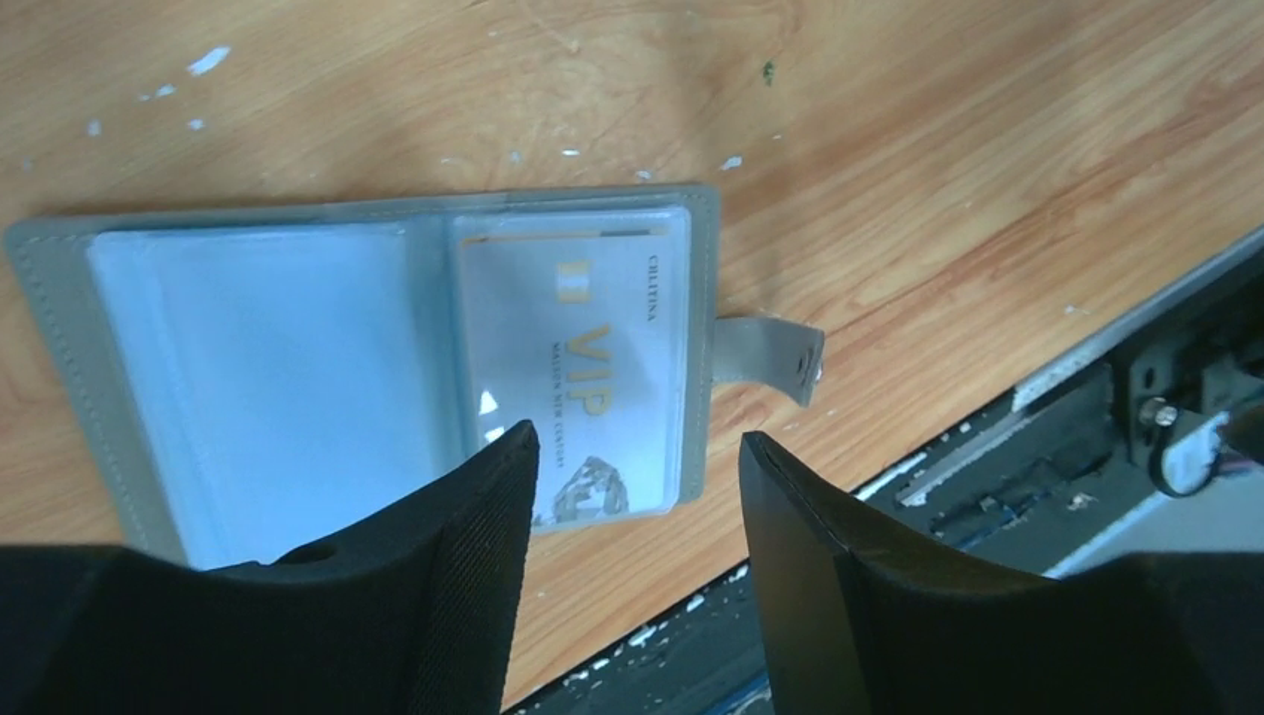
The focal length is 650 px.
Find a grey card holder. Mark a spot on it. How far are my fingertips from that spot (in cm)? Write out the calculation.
Where the fingertips would meet: pixel (640, 445), depth: about 14.9 cm
Grey card holder: pixel (424, 319), depth: about 15.6 cm
Forward = object depth - fingertip depth = 15.6 - 14.9 = 0.7 cm
Right of the fingertips: about -5.3 cm
Down from the fingertips: about -3.0 cm
Total distance = sqrt(forward^2 + right^2 + down^2) = sqrt(0.7^2 + (-5.3)^2 + (-3.0)^2) = 6.1 cm
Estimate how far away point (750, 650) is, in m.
0.265
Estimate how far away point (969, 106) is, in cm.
20.2
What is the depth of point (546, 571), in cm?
21.4
